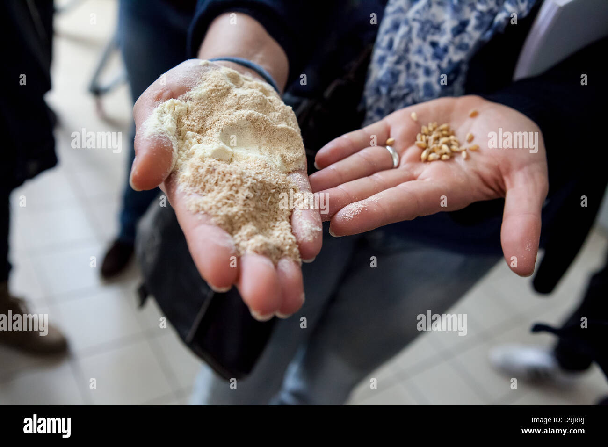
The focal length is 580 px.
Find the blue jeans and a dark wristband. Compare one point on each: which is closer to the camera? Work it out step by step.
Blue jeans: pixel (349, 319), depth ≈ 68.4 cm
Dark wristband: pixel (251, 68), depth ≈ 50.6 cm
Depths: 50.6 < 68.4
Closer: dark wristband
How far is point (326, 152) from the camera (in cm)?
49.0
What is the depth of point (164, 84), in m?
0.464
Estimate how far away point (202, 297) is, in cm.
56.2
